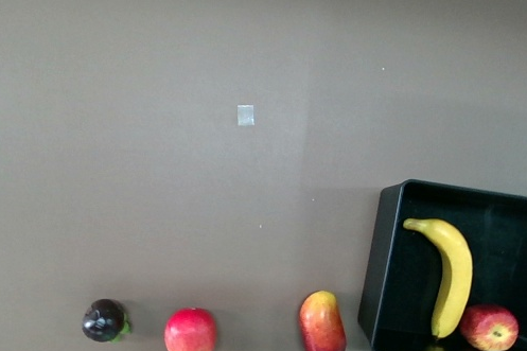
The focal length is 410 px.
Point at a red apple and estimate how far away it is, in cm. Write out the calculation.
Position in the image: (490, 327)
Edge pixels: (480, 350), (498, 306)
Size in the image = √((498 − 480)² + (350 − 306)²) = 48 px
True size ≈ 7.0 cm
Depth = focal length × true size / size in the image = 410 × 7.0 / 48 = 59.8 cm
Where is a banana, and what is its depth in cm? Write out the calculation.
Position in the image: (444, 237)
Edge pixels: (431, 219), (458, 320)
Size in the image = √((458 − 431)² + (320 − 219)²) = 105 px
True size ≈ 15.9 cm
Depth = focal length × true size / size in the image = 410 × 15.9 / 105 = 62.1 cm
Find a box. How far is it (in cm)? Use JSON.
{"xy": [517, 237], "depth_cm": 63.6}
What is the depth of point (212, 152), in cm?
61.5
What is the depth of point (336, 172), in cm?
62.2
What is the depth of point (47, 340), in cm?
64.8
